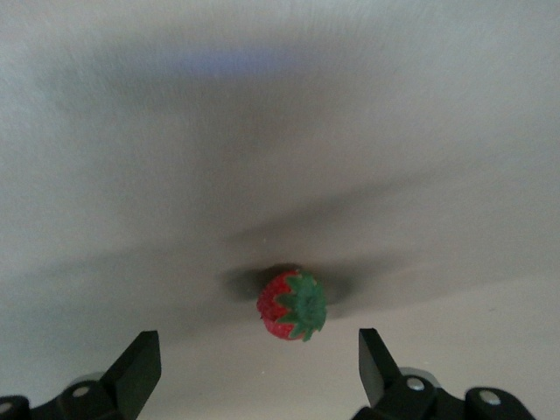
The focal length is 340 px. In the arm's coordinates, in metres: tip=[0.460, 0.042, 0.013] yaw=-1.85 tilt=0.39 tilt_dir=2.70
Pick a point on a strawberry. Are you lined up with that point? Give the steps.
Strawberry: at (290, 304)
Going straight down, the gripper lands at: (264, 301)
Offset right in the image ≈ 0.015 m
Offset up in the image ≈ 0.020 m
Image right, in the arm's axes = (cos(yaw), sin(yaw)) = (cos(-1.85), sin(-1.85)) = (-0.276, -0.961)
Image up, in the arm's axes = (-sin(yaw), cos(yaw)) = (0.961, -0.276)
Move = offset right · image right + offset up · image up = 0.015 · (-0.276, -0.961) + 0.020 · (0.961, -0.276) = (0.015, -0.020) m
Target = tip + move = (0.460, 0.042) + (0.015, -0.020) = (0.475, 0.022) m
Distance to move = √(0.015² + (-0.020)²) = 0.025 m
Lined up (within 0.02 m)? 0.025 ≥ 0.02, so no
